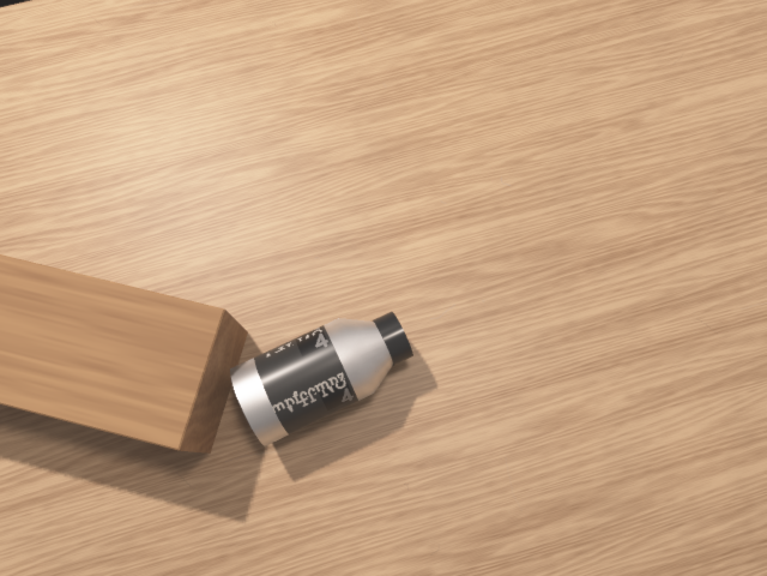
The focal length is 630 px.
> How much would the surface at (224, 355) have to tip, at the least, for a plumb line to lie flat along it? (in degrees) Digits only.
0
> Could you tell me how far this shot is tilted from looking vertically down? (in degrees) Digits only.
16
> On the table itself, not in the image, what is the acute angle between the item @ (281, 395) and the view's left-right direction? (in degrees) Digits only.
26
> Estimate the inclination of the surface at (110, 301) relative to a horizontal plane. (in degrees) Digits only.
0
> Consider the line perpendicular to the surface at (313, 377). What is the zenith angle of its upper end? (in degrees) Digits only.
12
